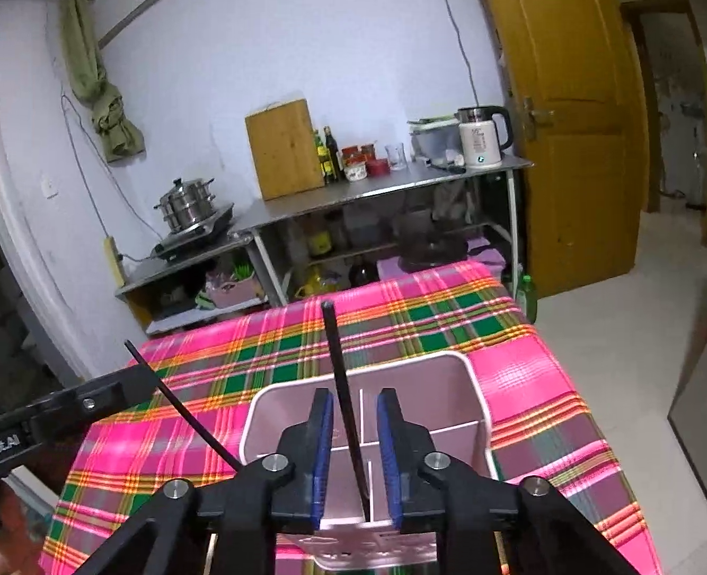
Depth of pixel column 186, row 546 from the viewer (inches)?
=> about 1.9 in
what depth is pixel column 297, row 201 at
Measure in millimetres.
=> about 1311 mm
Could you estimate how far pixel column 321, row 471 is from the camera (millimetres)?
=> about 76 mm
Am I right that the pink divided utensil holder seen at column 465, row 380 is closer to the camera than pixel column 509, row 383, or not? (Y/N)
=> Y
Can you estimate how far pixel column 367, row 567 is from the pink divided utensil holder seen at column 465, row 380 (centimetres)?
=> about 17.9 cm
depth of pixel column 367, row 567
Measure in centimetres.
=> about 19.3 cm
